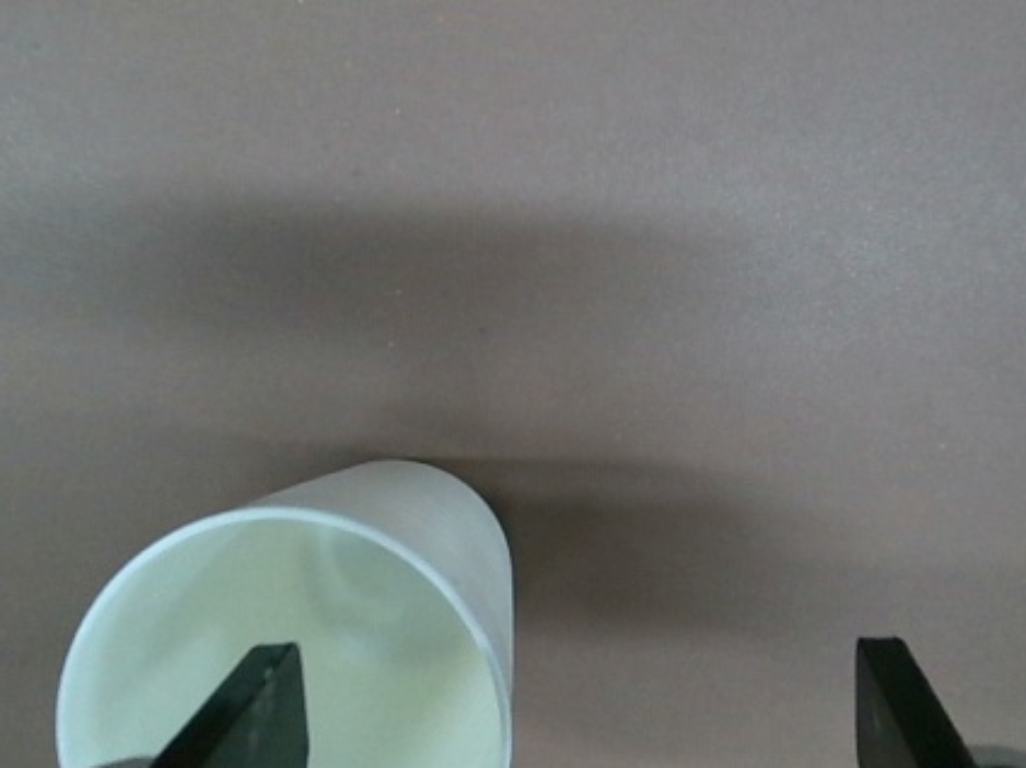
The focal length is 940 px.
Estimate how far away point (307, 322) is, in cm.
22.9
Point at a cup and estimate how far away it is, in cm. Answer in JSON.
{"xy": [418, 689], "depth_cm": 22.4}
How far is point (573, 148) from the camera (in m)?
0.227
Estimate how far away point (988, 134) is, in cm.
22.8
